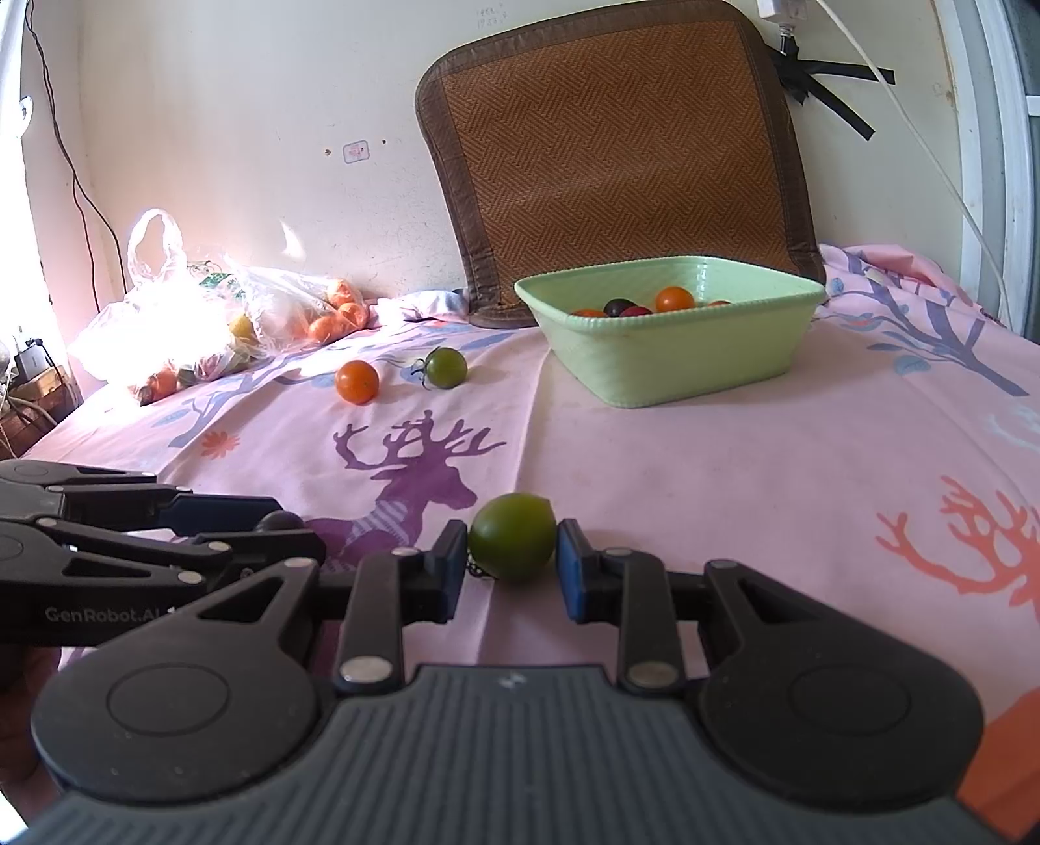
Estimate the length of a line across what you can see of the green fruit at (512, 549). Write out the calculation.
Actual size ≈ 2.7 cm
Endpoints: (512, 493), (512, 583)
Apparent size = 583 - 493 = 90 px
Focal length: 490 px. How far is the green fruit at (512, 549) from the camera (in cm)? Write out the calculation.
Distance = focal length × actual size / apparent size = 490 × 2.7 / 90 = 14.7 cm
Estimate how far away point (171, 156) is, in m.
0.516
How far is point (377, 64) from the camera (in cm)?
43.0
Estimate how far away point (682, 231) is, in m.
0.448
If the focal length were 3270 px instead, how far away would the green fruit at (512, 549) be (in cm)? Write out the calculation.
Distance = focal length × actual size / apparent size = 3270 × 2.7 / 90 = 98.1 cm
